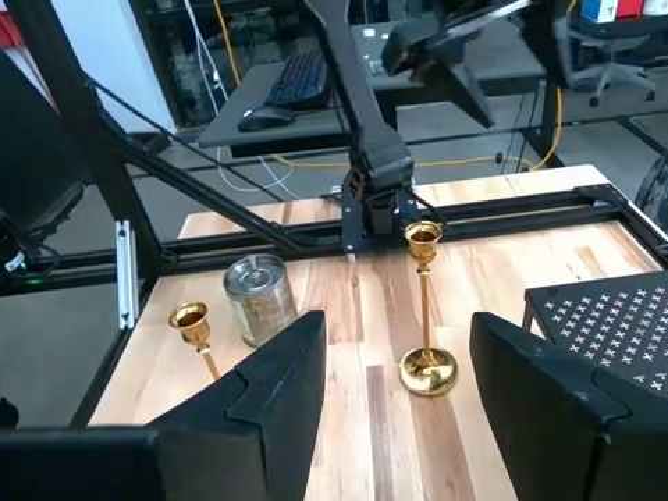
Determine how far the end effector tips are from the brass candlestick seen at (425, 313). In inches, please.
~14.0 inches
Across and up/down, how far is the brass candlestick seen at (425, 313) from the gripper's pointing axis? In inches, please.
right 2.0 inches, down 6.5 inches
